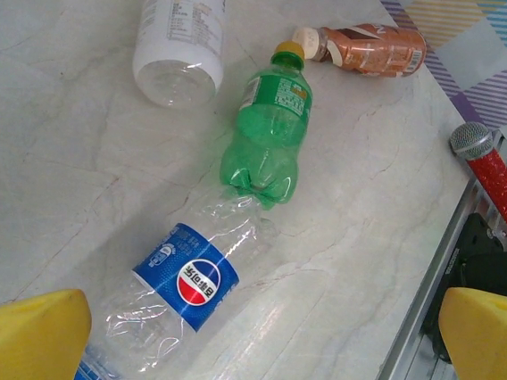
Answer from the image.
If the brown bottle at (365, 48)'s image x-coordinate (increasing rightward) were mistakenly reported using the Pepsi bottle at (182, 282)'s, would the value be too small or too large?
too small
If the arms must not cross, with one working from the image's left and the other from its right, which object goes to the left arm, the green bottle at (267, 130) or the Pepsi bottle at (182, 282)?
the Pepsi bottle
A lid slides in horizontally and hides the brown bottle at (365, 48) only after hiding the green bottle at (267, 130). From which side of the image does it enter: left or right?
left
